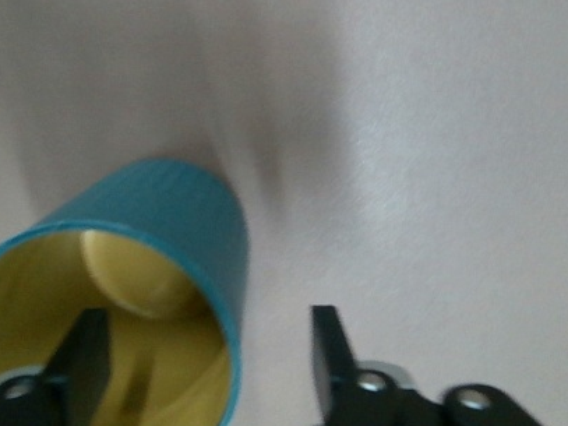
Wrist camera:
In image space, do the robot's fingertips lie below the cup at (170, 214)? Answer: Yes
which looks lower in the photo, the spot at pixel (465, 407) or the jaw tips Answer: The spot at pixel (465, 407)
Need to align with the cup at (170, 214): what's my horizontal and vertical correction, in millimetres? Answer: Left: 10 mm and up: 38 mm
